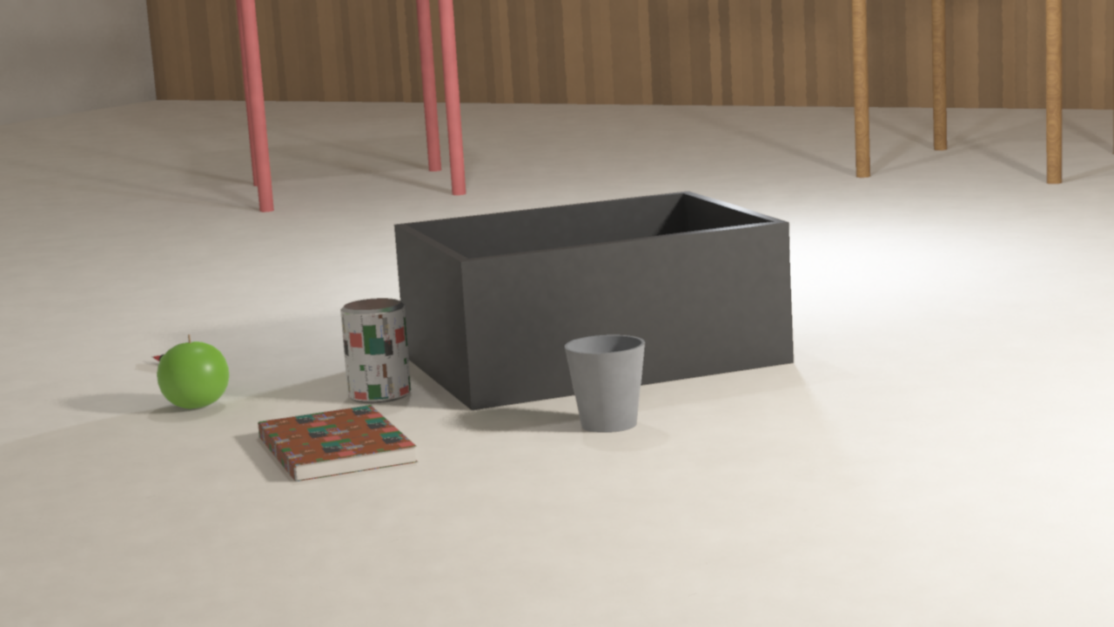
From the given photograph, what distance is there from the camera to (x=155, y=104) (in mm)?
6049

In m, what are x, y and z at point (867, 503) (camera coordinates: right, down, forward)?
(0.281, 0.172, 1.683)

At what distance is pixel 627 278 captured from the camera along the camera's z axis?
2.113 m

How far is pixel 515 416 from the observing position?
6.709ft

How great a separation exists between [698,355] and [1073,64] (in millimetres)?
2590

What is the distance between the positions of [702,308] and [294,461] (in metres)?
0.543

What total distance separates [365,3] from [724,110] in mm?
1310

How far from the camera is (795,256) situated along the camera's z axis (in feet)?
9.360

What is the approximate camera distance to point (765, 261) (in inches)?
85.31

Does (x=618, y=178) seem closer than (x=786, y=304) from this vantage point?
No

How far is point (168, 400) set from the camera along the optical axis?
7.046ft

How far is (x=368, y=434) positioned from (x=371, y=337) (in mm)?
201

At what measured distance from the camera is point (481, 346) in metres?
2.070

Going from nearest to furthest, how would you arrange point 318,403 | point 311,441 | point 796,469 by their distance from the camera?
point 796,469
point 311,441
point 318,403

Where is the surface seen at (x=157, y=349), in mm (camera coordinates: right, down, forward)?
(-534, 48, 2481)

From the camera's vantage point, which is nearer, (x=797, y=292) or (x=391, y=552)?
(x=391, y=552)

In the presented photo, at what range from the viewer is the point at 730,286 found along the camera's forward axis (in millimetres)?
2158
